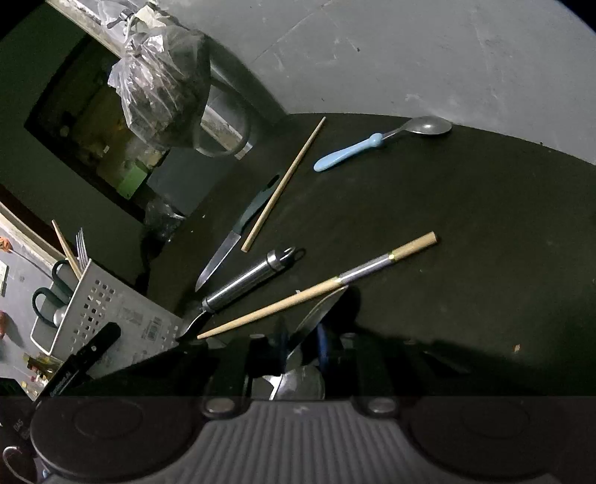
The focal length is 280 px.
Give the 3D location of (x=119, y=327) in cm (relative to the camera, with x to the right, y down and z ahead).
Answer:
(-19.7, 7.2, 24.4)

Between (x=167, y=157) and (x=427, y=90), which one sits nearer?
(x=427, y=90)

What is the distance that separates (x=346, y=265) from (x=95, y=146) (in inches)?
88.04

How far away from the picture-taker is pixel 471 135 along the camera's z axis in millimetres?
178

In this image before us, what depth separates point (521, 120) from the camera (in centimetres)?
12.8

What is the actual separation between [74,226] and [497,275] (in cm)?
228.6

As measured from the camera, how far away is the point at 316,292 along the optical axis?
19.6 centimetres

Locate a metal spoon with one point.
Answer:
(319, 312)

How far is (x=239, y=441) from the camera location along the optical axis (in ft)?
0.142

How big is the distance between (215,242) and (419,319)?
32.5 cm

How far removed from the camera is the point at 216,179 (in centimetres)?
116.6

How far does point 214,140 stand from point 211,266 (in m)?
0.598

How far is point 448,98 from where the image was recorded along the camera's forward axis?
178 millimetres

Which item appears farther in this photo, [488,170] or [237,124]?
[237,124]

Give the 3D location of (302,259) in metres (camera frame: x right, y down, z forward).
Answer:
(-0.001, -0.001, 0.234)

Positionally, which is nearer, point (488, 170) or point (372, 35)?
point (488, 170)

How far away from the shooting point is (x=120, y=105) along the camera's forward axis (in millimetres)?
1469

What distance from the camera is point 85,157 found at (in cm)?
150.3
